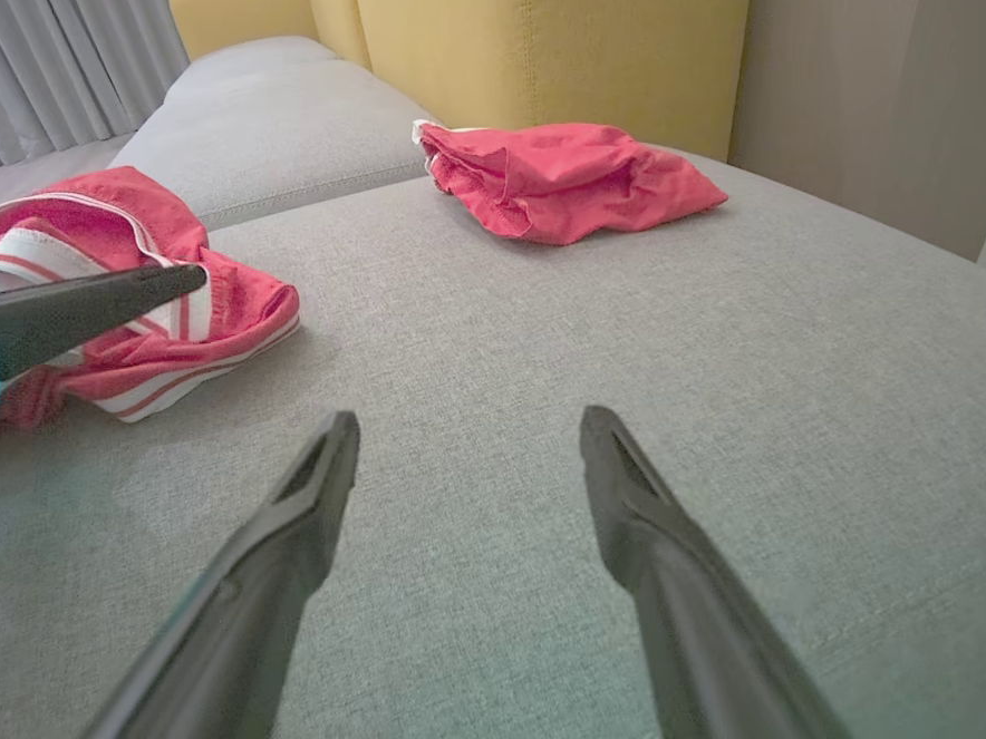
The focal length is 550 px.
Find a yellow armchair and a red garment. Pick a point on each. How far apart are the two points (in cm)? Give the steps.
Yellow armchair: at (528, 29), depth ≈ 59.4 cm
Red garment: at (552, 183), depth ≈ 32.1 cm
Gap across the image ≈ 26.9 cm
Depth gap = 59.4 - 32.1 = 27.3 cm
Total distance = sqrt(gap across the image^2 + depth gap^2) = sqrt(26.9^2 + 27.3^2) = 38.3 cm
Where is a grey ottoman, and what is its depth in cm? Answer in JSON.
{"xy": [904, 436], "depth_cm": 21.2}
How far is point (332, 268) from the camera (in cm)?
34.3
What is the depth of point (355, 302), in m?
0.31
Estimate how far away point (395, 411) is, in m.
0.24
